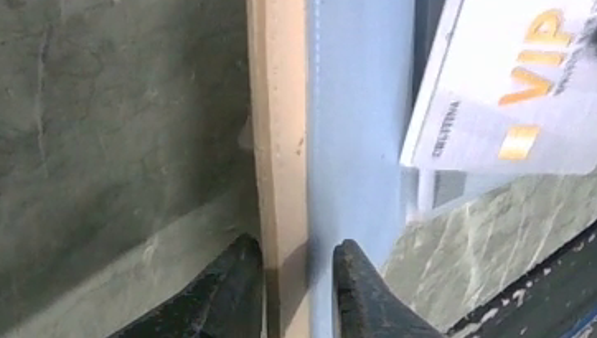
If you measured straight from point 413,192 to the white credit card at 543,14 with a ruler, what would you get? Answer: 0.057 meters
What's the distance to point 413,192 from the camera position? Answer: 0.191 meters
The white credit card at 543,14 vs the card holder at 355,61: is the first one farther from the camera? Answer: yes
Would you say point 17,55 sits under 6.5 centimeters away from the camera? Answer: no
